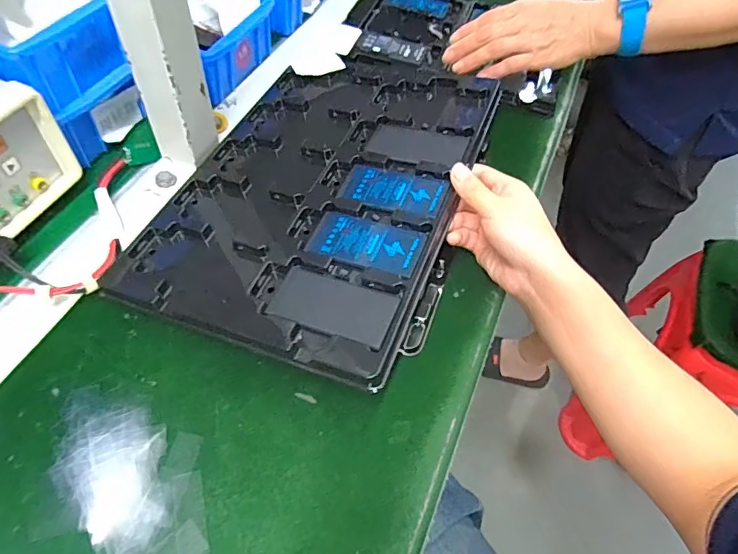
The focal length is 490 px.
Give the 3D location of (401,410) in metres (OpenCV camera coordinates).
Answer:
(0.023, 0.094, 0.345)

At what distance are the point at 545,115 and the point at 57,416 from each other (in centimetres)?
52.9

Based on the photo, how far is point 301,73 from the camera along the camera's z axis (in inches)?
20.55

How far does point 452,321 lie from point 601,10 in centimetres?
34.1

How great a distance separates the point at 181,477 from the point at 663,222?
677mm

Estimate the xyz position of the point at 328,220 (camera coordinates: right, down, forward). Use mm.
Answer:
(-33, -45, 393)

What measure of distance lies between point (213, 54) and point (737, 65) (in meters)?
0.513

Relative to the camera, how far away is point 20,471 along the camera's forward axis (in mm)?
307

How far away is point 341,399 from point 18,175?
305 mm

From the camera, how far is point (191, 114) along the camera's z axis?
16.40 inches

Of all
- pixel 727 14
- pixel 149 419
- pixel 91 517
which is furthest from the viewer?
pixel 727 14

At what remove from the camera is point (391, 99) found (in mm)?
493

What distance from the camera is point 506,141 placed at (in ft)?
1.694

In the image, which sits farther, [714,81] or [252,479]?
[714,81]

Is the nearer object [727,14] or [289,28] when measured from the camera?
[727,14]

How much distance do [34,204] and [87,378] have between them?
0.529ft

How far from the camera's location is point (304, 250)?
374mm

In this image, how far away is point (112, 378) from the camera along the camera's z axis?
1.127 feet

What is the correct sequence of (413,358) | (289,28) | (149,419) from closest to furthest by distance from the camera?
(149,419) → (413,358) → (289,28)

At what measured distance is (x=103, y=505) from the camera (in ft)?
0.976

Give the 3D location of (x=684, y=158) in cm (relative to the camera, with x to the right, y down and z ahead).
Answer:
(37.3, -14.0, 57.9)

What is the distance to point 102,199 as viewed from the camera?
1.386ft
